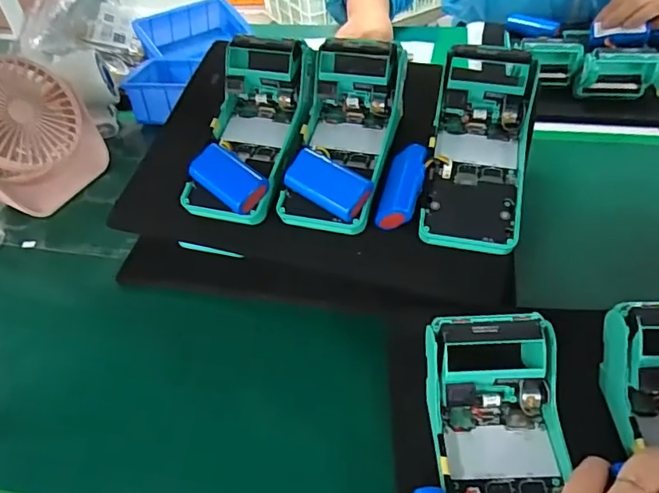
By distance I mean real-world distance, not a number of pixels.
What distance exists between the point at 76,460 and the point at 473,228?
1.212ft

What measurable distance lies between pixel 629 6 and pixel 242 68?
1.686ft

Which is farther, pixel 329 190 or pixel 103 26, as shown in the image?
pixel 103 26

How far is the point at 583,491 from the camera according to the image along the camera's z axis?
10.96 inches

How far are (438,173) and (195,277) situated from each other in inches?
9.48

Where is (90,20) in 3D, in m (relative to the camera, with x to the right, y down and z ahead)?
(-0.348, -0.330, 0.757)

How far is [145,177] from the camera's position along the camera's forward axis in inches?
19.21

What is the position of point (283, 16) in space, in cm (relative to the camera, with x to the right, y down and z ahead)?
(-18.5, -93.4, 210.8)

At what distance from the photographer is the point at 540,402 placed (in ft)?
1.06

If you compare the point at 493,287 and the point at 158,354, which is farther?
the point at 158,354

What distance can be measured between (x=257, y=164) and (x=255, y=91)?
0.248 feet

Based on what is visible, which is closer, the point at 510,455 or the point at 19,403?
the point at 510,455

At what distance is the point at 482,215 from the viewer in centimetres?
39.7

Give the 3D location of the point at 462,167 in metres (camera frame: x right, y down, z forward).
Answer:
(0.109, -0.065, 0.426)

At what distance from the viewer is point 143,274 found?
48.2 centimetres

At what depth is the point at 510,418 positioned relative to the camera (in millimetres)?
342

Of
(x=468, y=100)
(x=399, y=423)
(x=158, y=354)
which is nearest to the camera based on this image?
(x=399, y=423)

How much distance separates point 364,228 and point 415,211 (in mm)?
45

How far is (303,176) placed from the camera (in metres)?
0.41

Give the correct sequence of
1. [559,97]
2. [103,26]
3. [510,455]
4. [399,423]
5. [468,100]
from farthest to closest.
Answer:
[103,26] → [559,97] → [468,100] → [399,423] → [510,455]

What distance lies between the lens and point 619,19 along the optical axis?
667 millimetres

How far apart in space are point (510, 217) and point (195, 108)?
327 mm

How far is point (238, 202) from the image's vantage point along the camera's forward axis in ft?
1.35
